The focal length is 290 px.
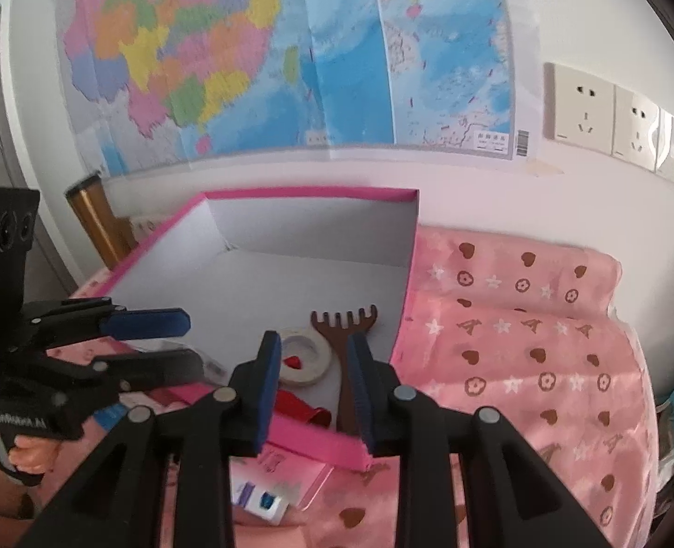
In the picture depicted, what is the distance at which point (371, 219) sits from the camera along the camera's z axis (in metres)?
0.311

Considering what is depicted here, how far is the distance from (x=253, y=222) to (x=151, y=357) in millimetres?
289

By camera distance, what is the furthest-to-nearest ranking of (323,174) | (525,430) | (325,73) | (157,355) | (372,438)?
(323,174)
(325,73)
(525,430)
(157,355)
(372,438)

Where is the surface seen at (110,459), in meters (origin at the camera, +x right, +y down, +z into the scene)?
(-0.055, 0.048, 0.043)

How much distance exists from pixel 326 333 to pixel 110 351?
0.299 m

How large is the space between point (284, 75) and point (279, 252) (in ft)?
0.776

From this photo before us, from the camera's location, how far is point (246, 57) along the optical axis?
259 mm

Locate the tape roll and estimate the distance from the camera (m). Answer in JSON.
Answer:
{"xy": [307, 362], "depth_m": 0.263}

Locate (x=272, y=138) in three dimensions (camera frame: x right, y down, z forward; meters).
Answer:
(-0.078, -0.170, 0.326)

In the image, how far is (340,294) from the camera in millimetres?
327

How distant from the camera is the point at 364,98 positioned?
0.261 metres

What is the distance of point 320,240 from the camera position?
1.172 ft

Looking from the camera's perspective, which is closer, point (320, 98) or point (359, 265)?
point (320, 98)

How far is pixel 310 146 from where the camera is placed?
31.8 cm

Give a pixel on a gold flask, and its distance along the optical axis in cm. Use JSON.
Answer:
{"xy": [91, 219], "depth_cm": 37.9}

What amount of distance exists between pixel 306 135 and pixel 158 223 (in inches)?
13.76

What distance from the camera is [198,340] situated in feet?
0.981

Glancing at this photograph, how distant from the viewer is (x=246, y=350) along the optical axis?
282 millimetres

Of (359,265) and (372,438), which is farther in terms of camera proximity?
(359,265)
